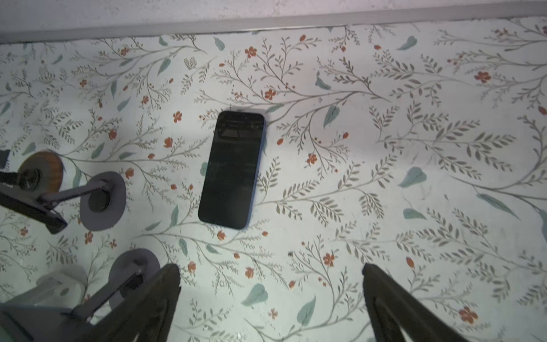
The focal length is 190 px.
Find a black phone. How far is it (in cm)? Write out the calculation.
Location: (240, 130)
Opposite edges: (208, 163), (257, 173)
Apparent size = sqrt((257 - 208)^2 + (173 - 163)^2) = 50 px
Real size ≈ 7.0 cm
Distance from the camera = focal length * real size / apparent size = 190 * 7.0 / 50 = 26.6 cm
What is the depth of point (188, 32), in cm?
32.5
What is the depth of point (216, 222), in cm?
24.5
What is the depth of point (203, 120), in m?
0.286
